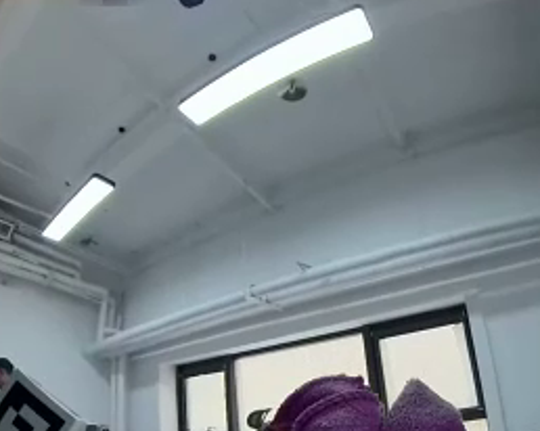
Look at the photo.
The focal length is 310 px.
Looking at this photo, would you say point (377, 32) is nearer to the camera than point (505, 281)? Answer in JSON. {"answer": false}
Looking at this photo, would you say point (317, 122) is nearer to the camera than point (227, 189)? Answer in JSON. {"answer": true}
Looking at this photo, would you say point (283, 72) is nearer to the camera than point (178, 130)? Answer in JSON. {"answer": true}
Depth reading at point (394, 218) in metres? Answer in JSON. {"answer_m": 2.49}
